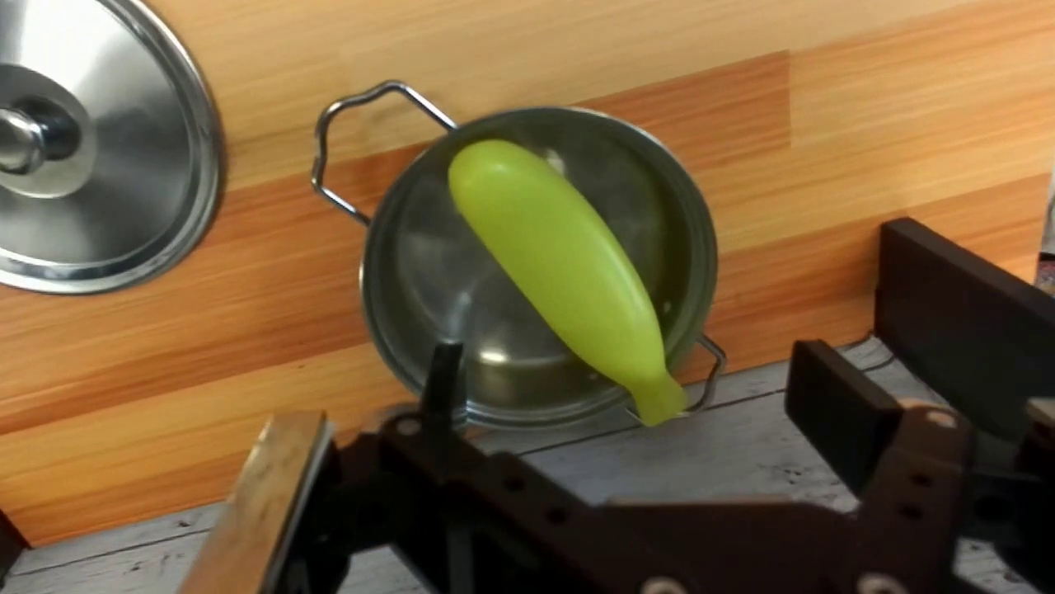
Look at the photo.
(1) What's nearer the camera in this picture, the banana or the pot?
A) the banana
B) the pot
Solution: A
(2) I'm wondering whether the banana is less wide than 1.6 centimeters.
A) Yes
B) No
Solution: B
(3) Calculate the distance from the pot seen at column 429, row 273 to the banana seen at column 565, row 263.
A) 4.8 centimeters
B) 3.1 centimeters
C) 2.0 centimeters
Solution: A
(4) What would a ruler say the banana is, lengthwise?
A) 28.5 centimeters
B) 17.0 centimeters
C) 6.1 centimeters
D) 10.2 centimeters
Solution: D
